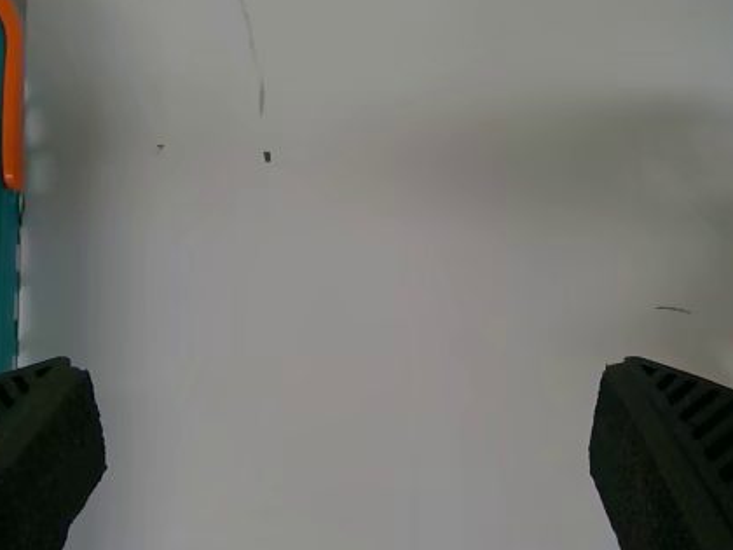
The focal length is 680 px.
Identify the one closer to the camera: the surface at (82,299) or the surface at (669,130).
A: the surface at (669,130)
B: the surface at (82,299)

B: the surface at (82,299)

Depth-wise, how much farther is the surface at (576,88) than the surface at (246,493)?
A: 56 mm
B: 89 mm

B: 89 mm

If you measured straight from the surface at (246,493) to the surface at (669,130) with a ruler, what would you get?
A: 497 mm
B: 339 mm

B: 339 mm

